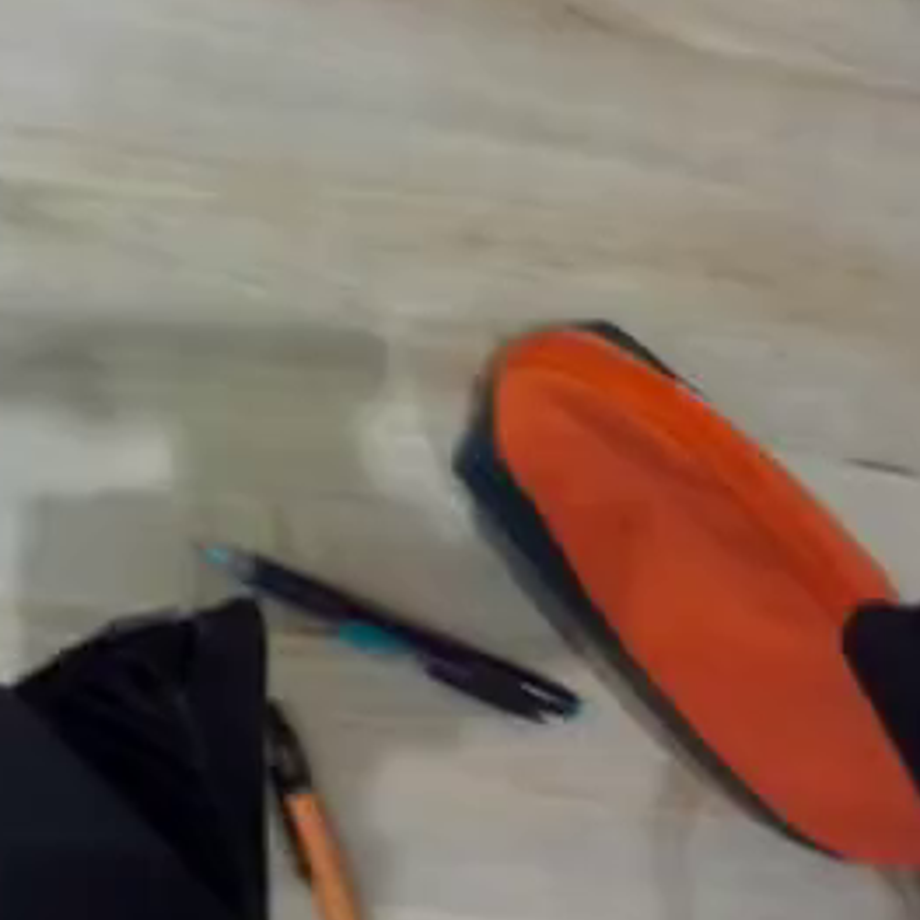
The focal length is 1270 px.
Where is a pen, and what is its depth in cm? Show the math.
Pixel: (460, 666)
Opposite edges: (207, 558), (570, 714)
Span in the image = sqrt((570 - 207)^2 + (714 - 558)^2) = 395 px
Real span: about 13.9 cm
Depth = focal length * real span / span in the image = 1270 * 13.9 / 395 = 44.7 cm
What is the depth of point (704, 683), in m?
0.412
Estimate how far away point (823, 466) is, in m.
0.467
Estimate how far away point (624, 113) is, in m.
0.451
